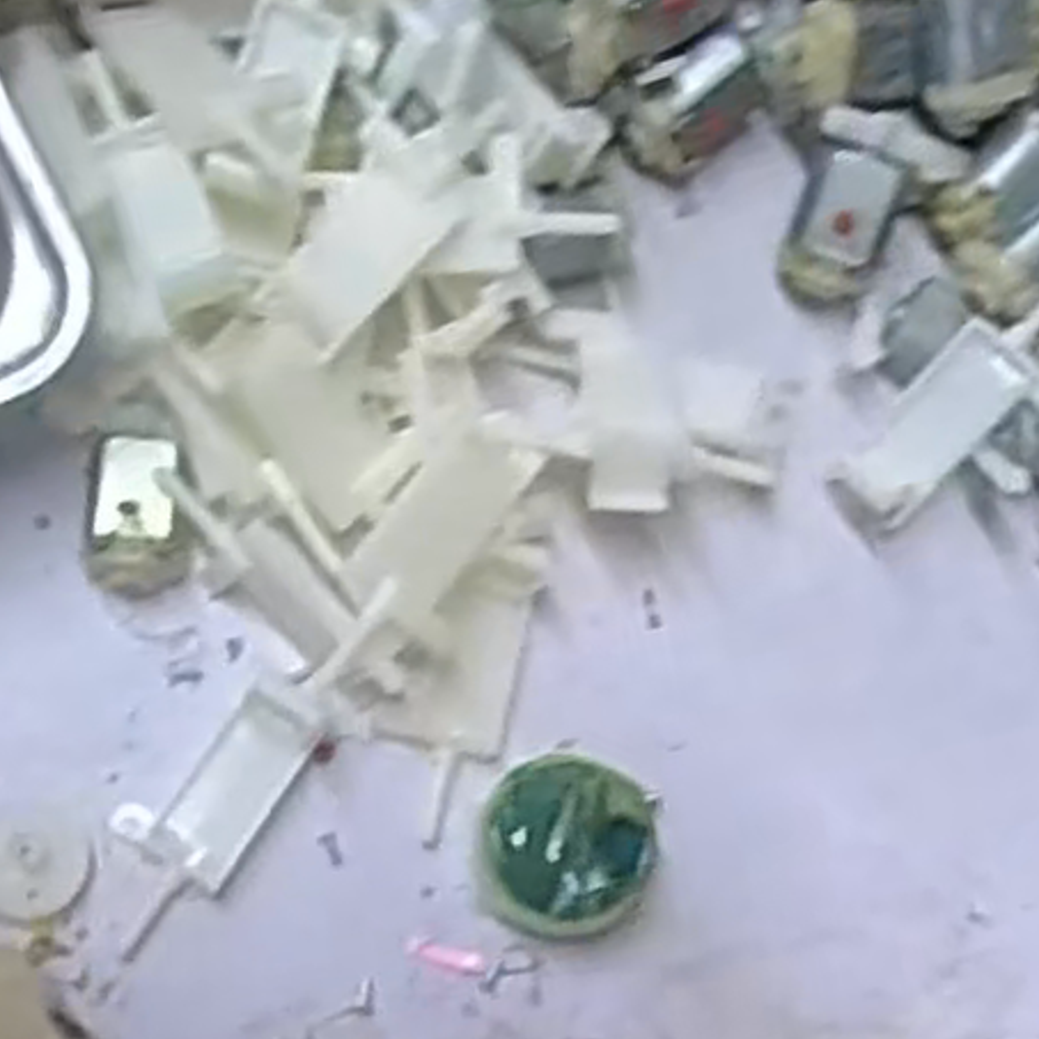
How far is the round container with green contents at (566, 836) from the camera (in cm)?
30.5
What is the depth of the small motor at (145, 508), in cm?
30.5
